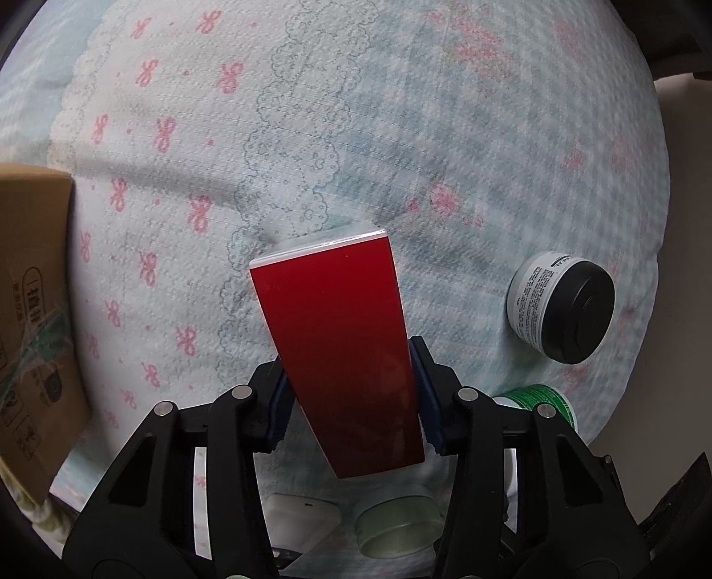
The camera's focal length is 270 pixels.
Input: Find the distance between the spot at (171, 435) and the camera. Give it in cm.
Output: roughly 5.7 cm
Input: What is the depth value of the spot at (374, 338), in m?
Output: roughly 0.088 m
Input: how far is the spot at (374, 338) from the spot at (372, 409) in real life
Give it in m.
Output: roughly 0.030 m
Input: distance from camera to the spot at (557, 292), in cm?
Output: roughly 11.0 cm
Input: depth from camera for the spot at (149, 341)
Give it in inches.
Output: roughly 4.3 in
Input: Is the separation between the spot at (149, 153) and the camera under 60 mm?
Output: no
